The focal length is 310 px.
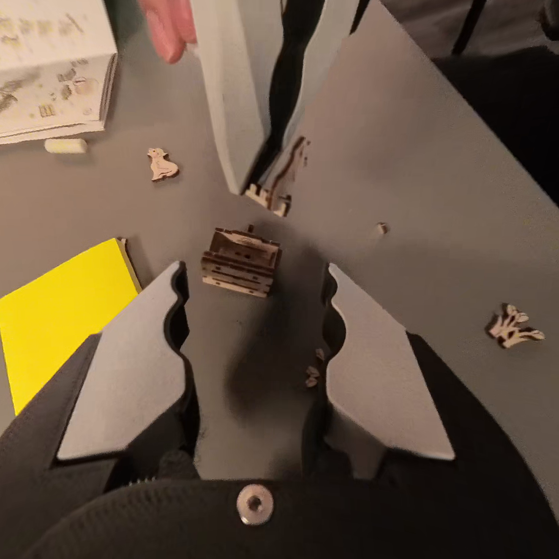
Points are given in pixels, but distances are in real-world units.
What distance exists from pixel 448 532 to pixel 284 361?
0.108m

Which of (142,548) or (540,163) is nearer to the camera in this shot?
(142,548)

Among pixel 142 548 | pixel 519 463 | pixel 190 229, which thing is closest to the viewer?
pixel 142 548

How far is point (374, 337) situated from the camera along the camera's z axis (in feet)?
0.303

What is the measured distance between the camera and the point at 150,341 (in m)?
0.085

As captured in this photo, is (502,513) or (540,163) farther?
(540,163)

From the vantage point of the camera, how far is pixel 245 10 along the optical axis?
0.277 ft

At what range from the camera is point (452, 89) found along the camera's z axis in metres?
0.225

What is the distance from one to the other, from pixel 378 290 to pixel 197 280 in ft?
0.328

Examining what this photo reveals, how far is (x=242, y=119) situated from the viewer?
103 millimetres

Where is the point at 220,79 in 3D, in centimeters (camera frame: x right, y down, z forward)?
(-1.8, -5.9, 9.4)

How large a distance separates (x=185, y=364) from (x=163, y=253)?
4.65 inches

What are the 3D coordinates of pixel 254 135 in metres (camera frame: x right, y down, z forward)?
(-0.009, -0.049, 0.107)

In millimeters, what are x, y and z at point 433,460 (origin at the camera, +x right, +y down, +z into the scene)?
(30, 36, 61)

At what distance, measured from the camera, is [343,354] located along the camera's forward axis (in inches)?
3.34

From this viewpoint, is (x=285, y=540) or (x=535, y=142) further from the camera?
(x=535, y=142)

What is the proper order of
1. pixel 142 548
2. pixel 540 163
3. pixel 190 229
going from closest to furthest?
1. pixel 142 548
2. pixel 190 229
3. pixel 540 163

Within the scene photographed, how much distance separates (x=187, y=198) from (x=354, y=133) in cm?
11.8

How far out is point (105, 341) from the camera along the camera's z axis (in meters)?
0.084

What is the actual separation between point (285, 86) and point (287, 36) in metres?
0.014

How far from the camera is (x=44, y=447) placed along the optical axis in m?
0.057

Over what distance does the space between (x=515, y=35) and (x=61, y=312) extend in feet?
5.963

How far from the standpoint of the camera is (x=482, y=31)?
4.398 ft
